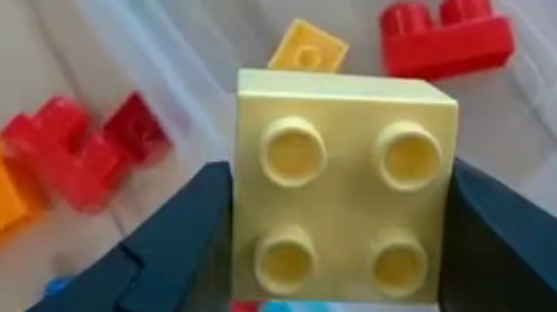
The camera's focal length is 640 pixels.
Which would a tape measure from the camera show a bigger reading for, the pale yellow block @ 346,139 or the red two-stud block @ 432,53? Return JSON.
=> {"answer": "the red two-stud block"}
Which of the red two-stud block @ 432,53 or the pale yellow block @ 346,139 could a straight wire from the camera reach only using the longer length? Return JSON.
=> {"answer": "the red two-stud block"}
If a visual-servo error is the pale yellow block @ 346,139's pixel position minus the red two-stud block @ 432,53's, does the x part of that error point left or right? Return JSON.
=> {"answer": "left"}
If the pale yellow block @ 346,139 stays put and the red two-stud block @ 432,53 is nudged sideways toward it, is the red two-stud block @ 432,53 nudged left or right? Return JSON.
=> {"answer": "left"}
